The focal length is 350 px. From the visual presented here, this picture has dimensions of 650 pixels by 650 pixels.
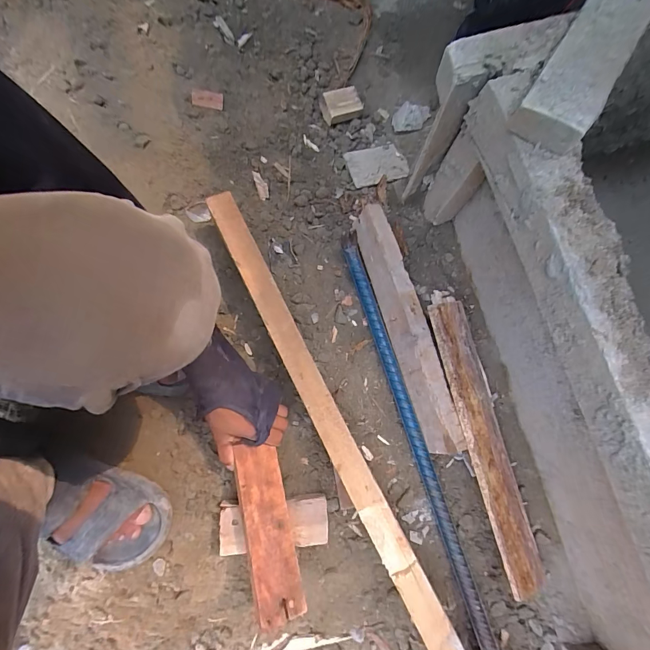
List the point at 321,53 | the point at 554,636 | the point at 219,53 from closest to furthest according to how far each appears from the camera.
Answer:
the point at 554,636 < the point at 219,53 < the point at 321,53

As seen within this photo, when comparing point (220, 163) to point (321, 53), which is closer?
point (220, 163)

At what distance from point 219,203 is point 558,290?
475 mm

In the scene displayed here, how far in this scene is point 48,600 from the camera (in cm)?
52.9

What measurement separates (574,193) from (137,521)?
648 millimetres

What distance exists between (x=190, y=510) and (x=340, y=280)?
0.43m

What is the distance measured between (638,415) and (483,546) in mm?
353

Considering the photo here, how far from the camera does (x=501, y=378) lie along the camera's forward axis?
22.50 inches

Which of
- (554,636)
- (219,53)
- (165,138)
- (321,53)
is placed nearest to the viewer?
(554,636)

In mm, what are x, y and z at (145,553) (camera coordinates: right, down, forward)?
(-241, 306, 469)

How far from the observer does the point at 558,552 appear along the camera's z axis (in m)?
0.52

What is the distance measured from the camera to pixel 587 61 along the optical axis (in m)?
0.34

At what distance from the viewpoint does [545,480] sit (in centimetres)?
51.6

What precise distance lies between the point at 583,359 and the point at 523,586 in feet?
1.16

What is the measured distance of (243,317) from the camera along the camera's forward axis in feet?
1.92

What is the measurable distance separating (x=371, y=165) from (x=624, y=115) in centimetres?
41.8

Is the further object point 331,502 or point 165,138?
point 165,138

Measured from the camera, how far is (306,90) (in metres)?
0.82

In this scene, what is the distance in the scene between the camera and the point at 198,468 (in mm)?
524

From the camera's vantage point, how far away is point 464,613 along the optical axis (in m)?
0.52

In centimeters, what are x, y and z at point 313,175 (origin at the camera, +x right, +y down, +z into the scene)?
(-2.3, -31.2, 73.2)

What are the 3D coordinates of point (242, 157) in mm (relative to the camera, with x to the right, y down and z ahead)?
(-165, -338, 703)
